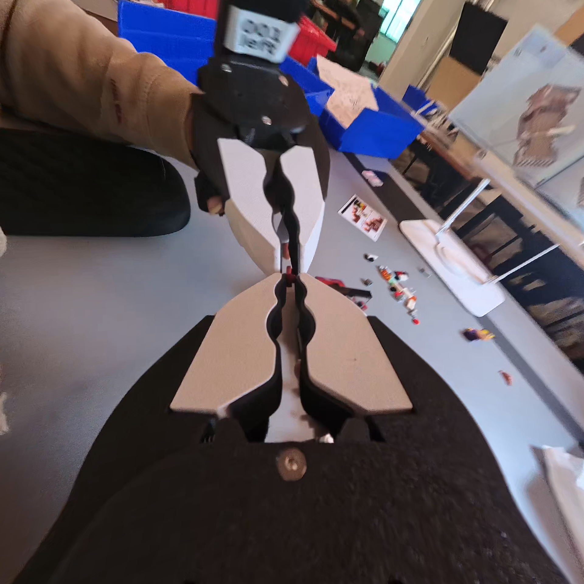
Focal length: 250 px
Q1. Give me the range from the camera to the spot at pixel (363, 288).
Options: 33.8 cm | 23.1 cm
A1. 33.8 cm

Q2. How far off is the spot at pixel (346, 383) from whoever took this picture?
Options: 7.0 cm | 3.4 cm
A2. 7.0 cm

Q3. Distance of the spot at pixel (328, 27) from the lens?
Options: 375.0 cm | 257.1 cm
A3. 257.1 cm

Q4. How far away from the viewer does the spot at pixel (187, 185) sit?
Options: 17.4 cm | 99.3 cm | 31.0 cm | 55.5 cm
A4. 31.0 cm

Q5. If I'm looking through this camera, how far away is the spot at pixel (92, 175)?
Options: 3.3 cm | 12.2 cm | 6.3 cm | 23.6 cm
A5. 23.6 cm

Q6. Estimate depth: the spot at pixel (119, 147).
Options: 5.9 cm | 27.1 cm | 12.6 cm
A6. 27.1 cm

